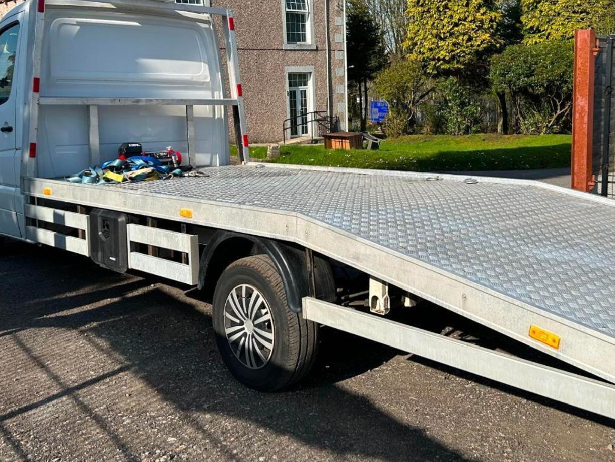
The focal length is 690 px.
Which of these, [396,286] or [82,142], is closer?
[396,286]

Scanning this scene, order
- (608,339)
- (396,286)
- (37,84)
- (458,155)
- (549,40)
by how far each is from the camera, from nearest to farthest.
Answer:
(608,339) < (396,286) < (37,84) < (458,155) < (549,40)

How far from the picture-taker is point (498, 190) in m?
5.19

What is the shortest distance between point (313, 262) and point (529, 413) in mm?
1476

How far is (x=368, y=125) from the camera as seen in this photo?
95.3 feet

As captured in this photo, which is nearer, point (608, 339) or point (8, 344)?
point (608, 339)

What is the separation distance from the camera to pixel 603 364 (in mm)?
2521

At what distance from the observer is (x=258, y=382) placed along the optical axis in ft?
13.7

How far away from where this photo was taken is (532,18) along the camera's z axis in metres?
26.1

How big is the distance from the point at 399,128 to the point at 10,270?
741 inches

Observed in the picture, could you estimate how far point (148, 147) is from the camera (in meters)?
7.18

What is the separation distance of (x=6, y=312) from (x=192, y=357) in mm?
2204

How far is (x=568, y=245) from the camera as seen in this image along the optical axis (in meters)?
3.68

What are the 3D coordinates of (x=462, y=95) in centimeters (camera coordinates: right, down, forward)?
(593, -518, 2584)

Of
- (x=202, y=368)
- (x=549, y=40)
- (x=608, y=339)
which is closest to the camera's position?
(x=608, y=339)

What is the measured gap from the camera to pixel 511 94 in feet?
78.7

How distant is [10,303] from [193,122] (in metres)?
2.48

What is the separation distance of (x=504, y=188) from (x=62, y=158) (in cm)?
414

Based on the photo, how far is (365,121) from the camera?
29991mm

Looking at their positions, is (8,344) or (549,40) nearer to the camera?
(8,344)

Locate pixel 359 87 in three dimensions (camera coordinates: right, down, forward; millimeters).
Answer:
(2491, -6835, 32323)

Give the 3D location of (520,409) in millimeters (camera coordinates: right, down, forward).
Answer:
(1210, 1011, 3912)

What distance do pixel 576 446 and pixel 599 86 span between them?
16.7 ft
